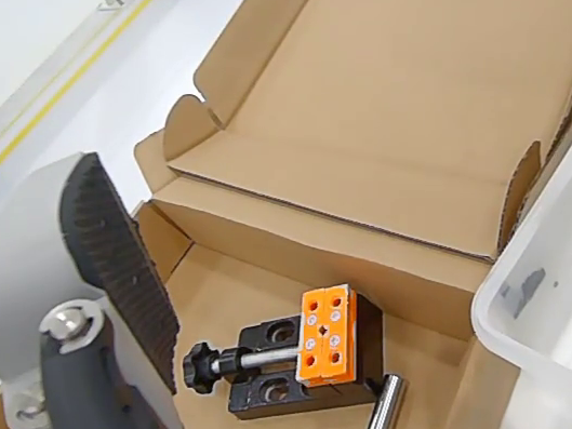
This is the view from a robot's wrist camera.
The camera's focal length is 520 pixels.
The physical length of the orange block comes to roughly 2 in.
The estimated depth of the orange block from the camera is 12 in.
